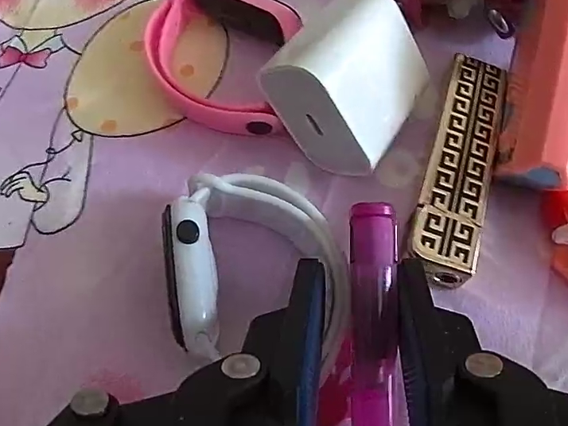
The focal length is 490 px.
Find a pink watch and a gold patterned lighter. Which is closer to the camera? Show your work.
Pink watch: pixel (220, 63), depth ~ 17.0 cm
Gold patterned lighter: pixel (455, 167), depth ~ 14.6 cm
Compare the depths: 14.6 < 17.0
Closer: gold patterned lighter
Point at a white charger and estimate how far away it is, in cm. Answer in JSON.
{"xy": [348, 79], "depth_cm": 13.1}
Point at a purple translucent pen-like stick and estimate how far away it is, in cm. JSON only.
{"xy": [373, 365], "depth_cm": 10.6}
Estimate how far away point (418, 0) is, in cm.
17.3
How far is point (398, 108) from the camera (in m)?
0.148
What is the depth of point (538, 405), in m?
0.065
